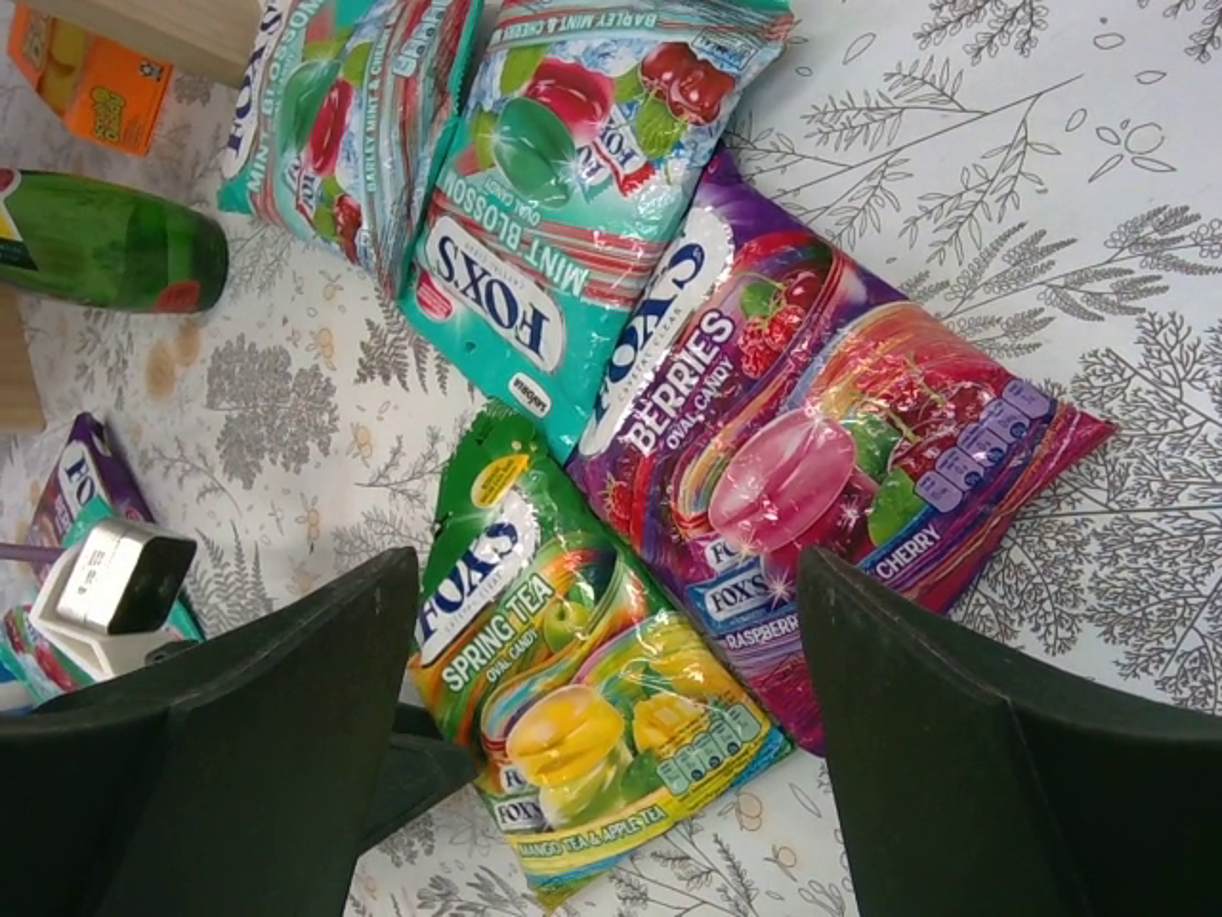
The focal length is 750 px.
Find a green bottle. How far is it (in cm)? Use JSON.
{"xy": [96, 243], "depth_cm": 38.3}
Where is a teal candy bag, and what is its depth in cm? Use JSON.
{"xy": [600, 104], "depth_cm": 25.2}
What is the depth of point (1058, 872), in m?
0.064
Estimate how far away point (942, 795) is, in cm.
8.2
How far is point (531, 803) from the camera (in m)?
0.285
